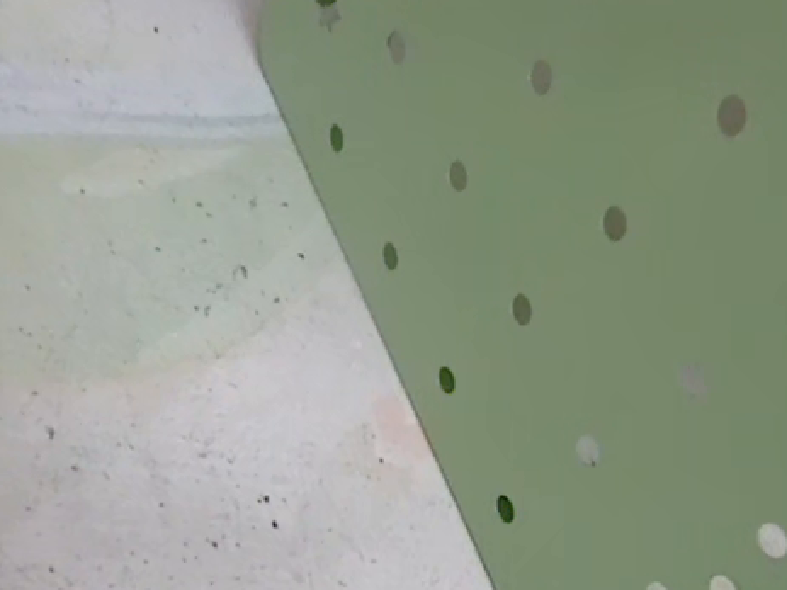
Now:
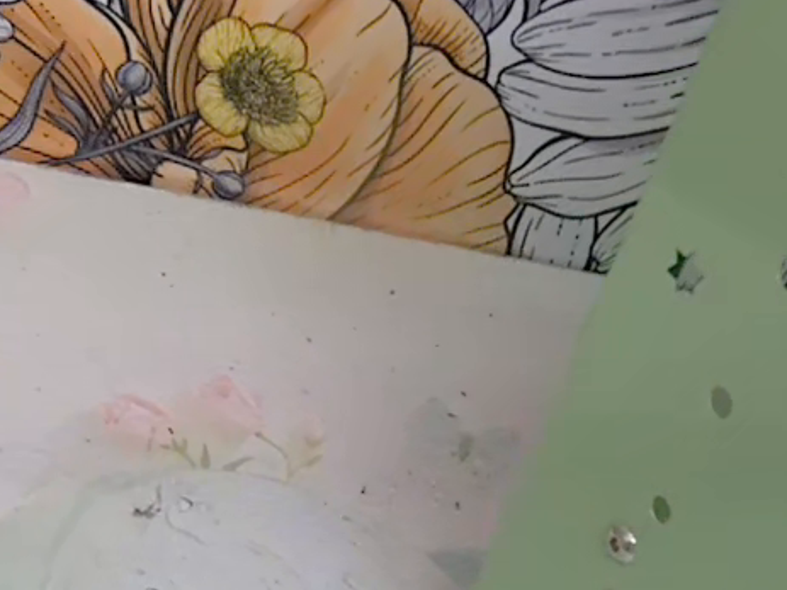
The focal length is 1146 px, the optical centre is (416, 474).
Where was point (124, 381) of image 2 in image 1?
out of view
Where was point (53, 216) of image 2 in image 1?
out of view
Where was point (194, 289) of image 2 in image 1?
out of view
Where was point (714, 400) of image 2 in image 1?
out of view
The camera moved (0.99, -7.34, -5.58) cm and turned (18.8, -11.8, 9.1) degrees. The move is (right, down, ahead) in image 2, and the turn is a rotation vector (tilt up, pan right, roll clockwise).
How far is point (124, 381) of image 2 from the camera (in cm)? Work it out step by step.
Same point in image 1: out of view, so can't triangulate
Depth by eye ≈ 42.8 cm
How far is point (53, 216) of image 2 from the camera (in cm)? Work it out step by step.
Same point in image 1: out of view, so can't triangulate
Depth by eye ≈ 48.3 cm
